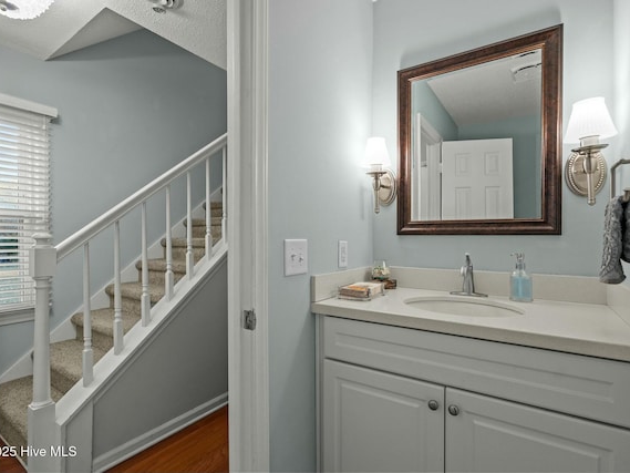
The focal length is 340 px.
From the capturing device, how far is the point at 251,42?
1.09m

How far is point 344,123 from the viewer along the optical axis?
1.53m

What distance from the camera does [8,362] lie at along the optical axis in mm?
2389

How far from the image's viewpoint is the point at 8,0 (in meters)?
1.63

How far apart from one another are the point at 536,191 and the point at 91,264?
3060mm

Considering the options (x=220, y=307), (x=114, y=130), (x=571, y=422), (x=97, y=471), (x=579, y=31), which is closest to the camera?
(x=571, y=422)

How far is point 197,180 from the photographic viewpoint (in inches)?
141

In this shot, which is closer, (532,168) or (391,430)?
(391,430)

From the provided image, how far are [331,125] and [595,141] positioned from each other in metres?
0.95

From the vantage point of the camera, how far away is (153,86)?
10.4 ft

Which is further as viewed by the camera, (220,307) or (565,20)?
(220,307)

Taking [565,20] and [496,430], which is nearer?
[496,430]

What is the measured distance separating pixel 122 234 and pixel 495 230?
2843mm

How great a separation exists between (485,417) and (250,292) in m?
0.80

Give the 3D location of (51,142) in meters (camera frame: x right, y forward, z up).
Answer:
(-1.91, 2.54, 0.68)

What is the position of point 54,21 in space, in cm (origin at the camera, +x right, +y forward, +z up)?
(-165, 222, 137)

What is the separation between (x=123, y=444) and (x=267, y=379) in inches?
50.8

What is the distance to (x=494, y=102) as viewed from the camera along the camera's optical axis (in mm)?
1471

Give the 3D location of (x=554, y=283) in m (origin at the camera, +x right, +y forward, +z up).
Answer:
(0.96, 1.31, -0.19)

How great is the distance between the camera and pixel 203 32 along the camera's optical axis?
1.92 m

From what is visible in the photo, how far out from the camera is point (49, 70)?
2559mm

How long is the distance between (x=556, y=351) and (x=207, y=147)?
235cm

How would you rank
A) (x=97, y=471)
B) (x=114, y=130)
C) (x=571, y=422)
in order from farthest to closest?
1. (x=114, y=130)
2. (x=97, y=471)
3. (x=571, y=422)
